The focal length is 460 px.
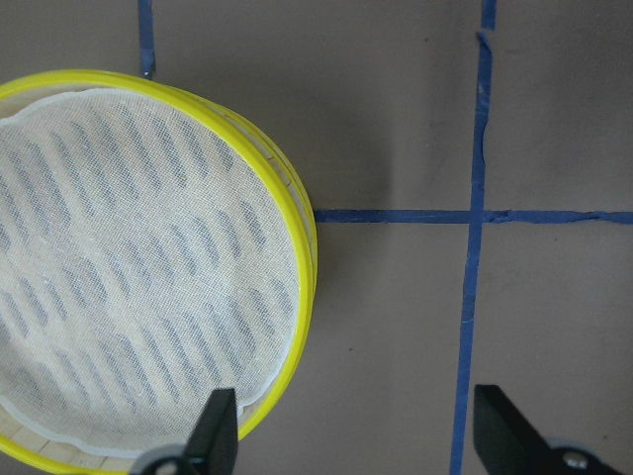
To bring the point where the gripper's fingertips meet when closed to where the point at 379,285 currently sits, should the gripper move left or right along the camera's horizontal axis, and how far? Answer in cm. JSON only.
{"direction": "right", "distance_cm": 3.6}

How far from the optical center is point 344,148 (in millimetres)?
338

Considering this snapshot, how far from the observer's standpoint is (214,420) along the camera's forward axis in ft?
0.418

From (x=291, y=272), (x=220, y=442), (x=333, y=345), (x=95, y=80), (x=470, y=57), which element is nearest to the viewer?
(x=220, y=442)

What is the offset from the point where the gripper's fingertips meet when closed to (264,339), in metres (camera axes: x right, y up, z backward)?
(-0.044, -0.002, -0.111)

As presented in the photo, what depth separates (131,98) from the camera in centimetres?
23.2

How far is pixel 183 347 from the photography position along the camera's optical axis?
10.79 inches

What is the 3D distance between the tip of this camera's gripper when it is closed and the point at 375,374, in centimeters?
22.5

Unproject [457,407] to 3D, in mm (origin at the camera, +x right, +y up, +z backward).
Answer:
(116, -140, -381)

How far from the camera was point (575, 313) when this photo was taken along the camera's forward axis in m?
0.364

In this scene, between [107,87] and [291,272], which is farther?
[291,272]

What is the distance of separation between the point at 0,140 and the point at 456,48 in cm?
28.8

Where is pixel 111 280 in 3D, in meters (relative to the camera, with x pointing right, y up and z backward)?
(-0.120, -0.024, -0.266)

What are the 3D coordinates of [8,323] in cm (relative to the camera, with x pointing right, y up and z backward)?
(-18.0, -4.9, -26.5)

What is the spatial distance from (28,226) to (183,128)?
0.105m

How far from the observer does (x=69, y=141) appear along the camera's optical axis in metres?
0.242

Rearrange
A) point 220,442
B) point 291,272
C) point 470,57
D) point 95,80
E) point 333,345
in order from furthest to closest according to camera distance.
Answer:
point 333,345 → point 470,57 → point 291,272 → point 95,80 → point 220,442

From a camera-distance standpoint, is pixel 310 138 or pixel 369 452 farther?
pixel 369 452

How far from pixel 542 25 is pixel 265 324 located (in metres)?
0.279

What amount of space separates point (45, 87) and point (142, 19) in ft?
0.426

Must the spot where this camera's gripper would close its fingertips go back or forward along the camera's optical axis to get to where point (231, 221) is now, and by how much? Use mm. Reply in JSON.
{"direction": "forward", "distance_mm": 96}

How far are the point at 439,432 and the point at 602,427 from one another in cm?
13.8

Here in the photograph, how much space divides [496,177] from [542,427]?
21.7cm

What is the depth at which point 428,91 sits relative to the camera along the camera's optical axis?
0.329 m

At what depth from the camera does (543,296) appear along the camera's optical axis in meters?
0.361

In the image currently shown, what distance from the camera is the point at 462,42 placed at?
32.2 cm

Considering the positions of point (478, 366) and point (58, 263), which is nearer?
point (58, 263)
